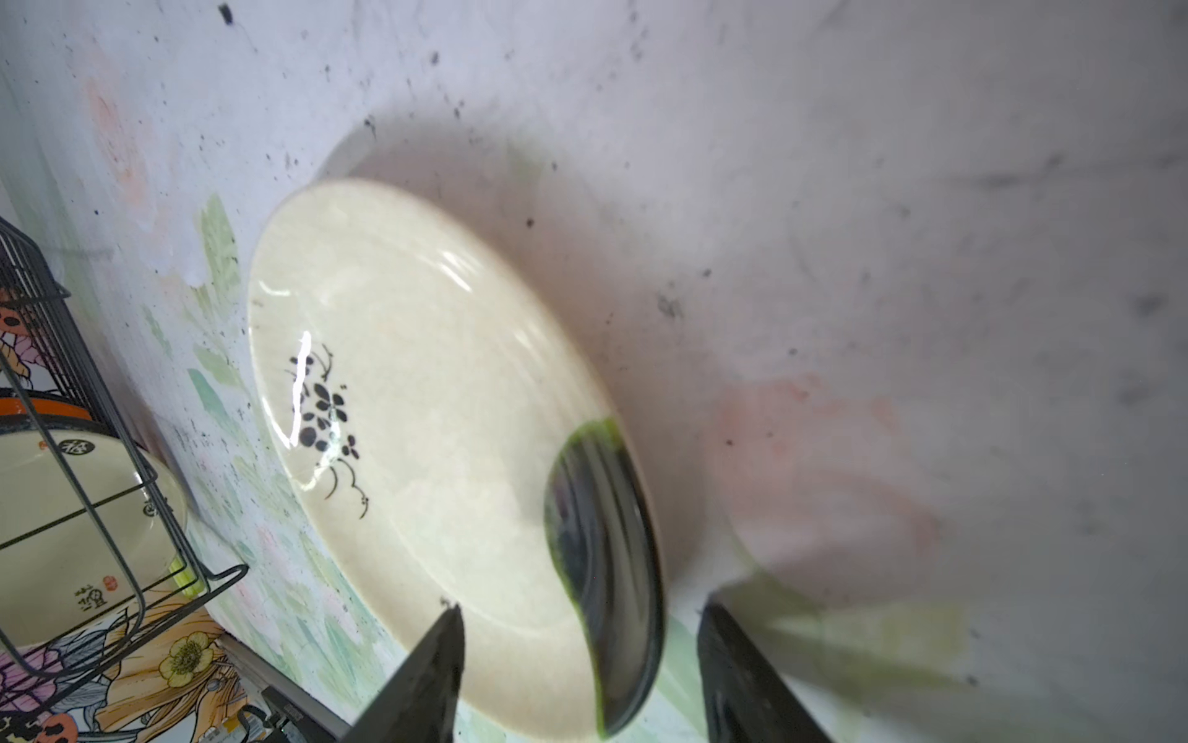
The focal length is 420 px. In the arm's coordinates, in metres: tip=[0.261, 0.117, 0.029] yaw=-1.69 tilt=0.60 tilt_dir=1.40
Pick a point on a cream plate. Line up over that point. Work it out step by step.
Cream plate: at (430, 388)
Going straight down, the gripper lands at: (595, 605)
Offset right in the picture ≈ -0.058 m
Offset up in the picture ≈ 0.037 m
Picture right, in the arm's axes = (cos(yaw), sin(yaw)) = (cos(-1.69), sin(-1.69)) = (-0.119, -0.993)
Picture up, in the arm's axes = (-sin(yaw), cos(yaw)) = (0.993, -0.119)
Move = offset right · picture right + offset up · picture up = -0.058 · (-0.119, -0.993) + 0.037 · (0.993, -0.119) = (0.044, 0.053) m
New position = tip + move = (0.261, 0.117) + (0.044, 0.053) = (0.305, 0.170) m
Length of the move = √(0.044² + 0.053²) = 0.069 m
Already lined up (within 0.02 m)? 0.069 ≥ 0.02, so no
